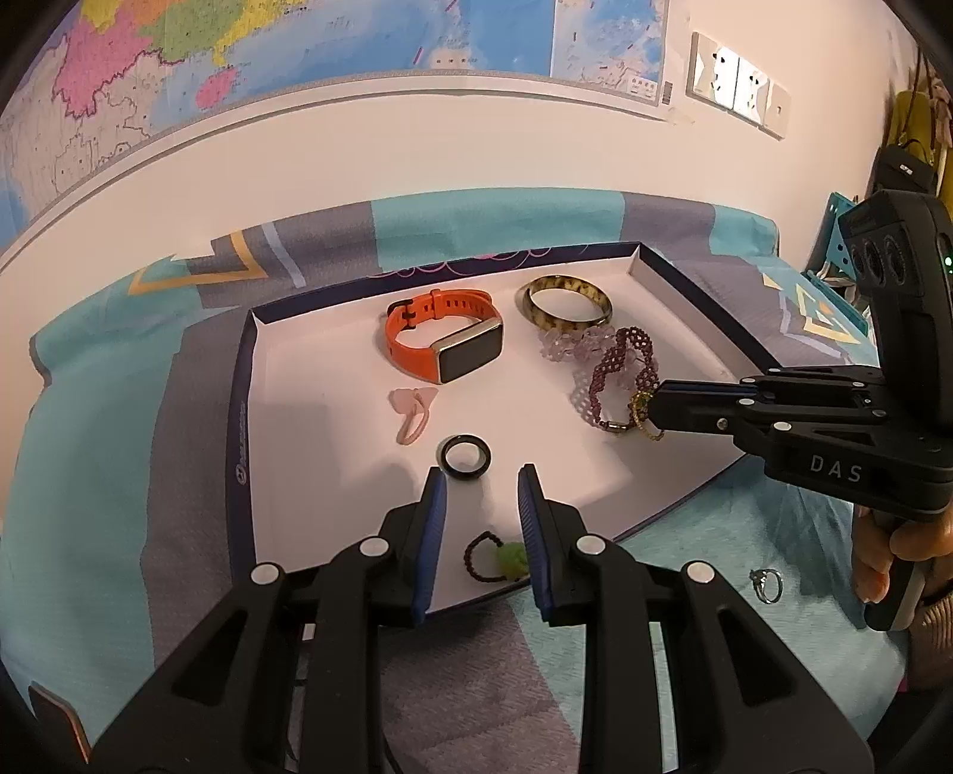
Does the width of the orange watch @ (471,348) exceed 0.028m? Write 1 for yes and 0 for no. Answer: 1
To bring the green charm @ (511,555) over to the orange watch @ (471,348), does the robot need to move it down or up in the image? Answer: up
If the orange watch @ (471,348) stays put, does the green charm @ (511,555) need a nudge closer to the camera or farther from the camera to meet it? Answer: farther
